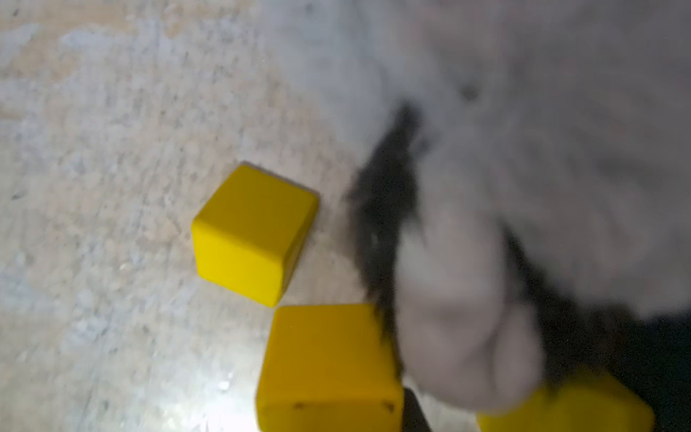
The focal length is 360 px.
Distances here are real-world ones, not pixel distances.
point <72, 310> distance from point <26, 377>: 3 cm
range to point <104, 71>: 12 cm
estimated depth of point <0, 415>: 13 cm
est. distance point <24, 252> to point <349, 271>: 11 cm
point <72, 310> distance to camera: 13 cm
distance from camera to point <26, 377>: 13 cm
